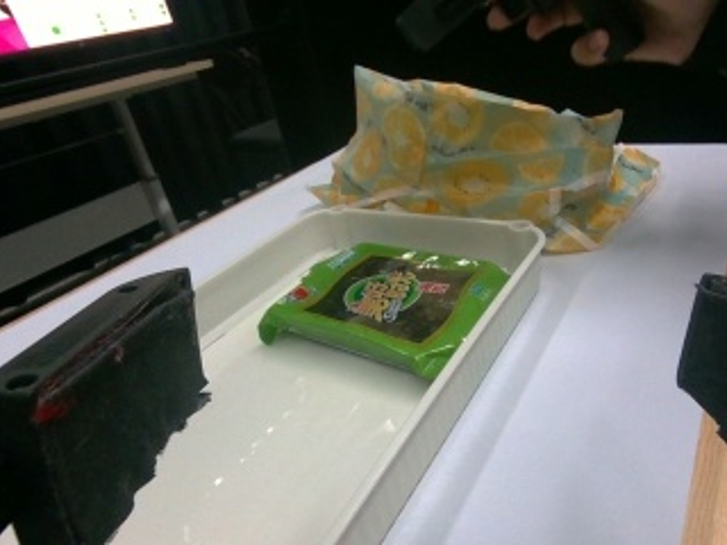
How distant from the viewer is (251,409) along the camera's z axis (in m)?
0.280

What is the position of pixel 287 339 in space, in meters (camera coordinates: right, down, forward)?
(-0.050, 0.045, 0.332)

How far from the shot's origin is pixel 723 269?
0.306 m

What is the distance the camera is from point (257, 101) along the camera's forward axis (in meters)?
2.488

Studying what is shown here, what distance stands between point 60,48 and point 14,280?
82.0cm

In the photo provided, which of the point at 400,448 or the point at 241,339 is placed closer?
the point at 400,448

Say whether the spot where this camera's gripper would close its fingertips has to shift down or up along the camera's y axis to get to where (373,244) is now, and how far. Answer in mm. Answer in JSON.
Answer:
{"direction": "up", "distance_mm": 29}

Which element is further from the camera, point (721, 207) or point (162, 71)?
point (162, 71)

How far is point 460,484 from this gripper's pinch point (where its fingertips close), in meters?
0.134

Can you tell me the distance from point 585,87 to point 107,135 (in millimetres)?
1815

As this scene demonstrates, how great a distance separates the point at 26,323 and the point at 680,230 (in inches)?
21.18

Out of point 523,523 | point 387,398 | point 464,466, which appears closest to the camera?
point 523,523

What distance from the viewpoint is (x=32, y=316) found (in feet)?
1.462

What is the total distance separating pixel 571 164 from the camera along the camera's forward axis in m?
0.351

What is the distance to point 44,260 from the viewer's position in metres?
1.710

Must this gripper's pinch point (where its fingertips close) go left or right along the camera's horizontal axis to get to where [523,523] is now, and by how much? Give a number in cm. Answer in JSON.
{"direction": "right", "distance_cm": 4.7}

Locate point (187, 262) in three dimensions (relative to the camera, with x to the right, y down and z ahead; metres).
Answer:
(-0.169, -0.010, 0.486)

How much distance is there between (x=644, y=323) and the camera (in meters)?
0.276

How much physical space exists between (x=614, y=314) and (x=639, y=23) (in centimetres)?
18.4

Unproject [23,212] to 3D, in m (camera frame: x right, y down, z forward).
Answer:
(-1.206, -0.214, 1.821)

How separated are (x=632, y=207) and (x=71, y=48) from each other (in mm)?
2031

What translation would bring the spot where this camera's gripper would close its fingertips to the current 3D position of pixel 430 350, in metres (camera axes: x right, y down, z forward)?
(0.019, 0.034, 0.146)

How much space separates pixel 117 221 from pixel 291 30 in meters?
1.016

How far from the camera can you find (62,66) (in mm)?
1782

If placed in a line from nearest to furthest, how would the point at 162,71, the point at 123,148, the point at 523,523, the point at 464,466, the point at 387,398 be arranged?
1. the point at 523,523
2. the point at 464,466
3. the point at 387,398
4. the point at 162,71
5. the point at 123,148

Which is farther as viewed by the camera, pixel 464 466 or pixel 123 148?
pixel 123 148

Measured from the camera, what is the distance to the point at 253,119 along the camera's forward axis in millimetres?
2493
